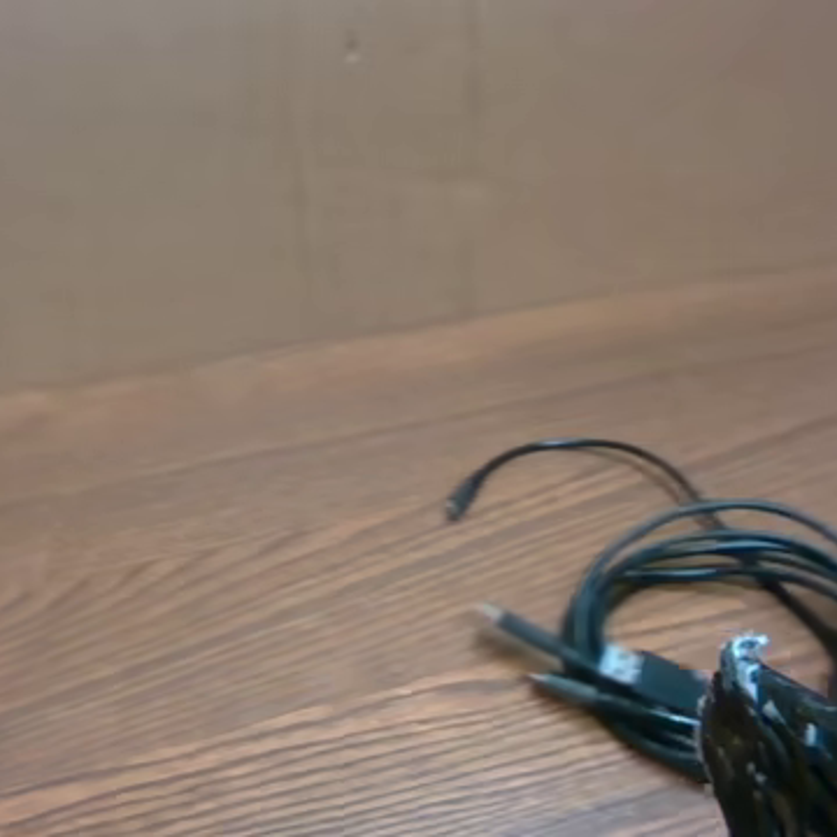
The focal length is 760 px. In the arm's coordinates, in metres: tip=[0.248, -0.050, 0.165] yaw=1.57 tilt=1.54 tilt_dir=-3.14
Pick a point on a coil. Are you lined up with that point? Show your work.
Coil: pixel (754, 610)
Going straight down, the gripper lands: below the image
Error right in the image ≈ 0.176 m
Error up in the image ≈ 0.193 m
Image right, in the arm's axes = (cos(yaw), sin(yaw)) = (cos(1.57), sin(1.57)) = (0.001, 1.000)
Image up, in the arm's axes = (-sin(yaw), cos(yaw)) = (-1.000, 0.001)
Move = error right × image right + error up × image up = 0.176 × (0.001, 1.000) + 0.193 × (-1.000, 0.001) = (-0.193, 0.176) m
Target = tip + move = (0.248, -0.050) + (-0.193, 0.176) = (0.055, 0.126) m
Distance to move = √((-0.193)² + 0.176²) = 0.261 m
Lined up (within 0.02 m)? 0.261 ≥ 0.02, so no
